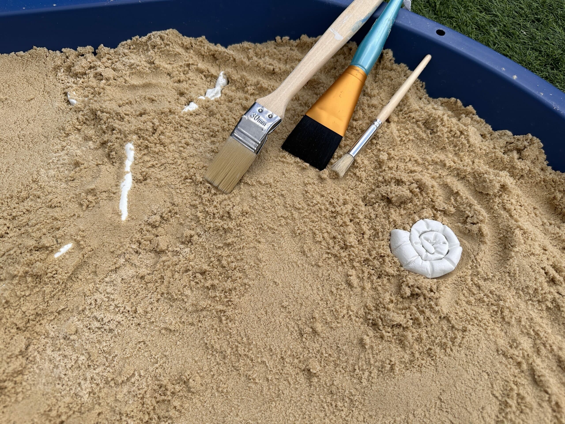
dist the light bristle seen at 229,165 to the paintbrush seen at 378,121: 5.6 inches
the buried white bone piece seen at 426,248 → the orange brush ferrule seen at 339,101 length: 6.0 inches
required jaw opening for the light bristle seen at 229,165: 1.1 inches
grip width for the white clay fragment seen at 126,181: 0.3 inches
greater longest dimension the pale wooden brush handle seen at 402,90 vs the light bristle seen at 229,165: the pale wooden brush handle
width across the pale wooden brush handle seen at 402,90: 0.3 inches
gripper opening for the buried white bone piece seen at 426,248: 2.3 inches
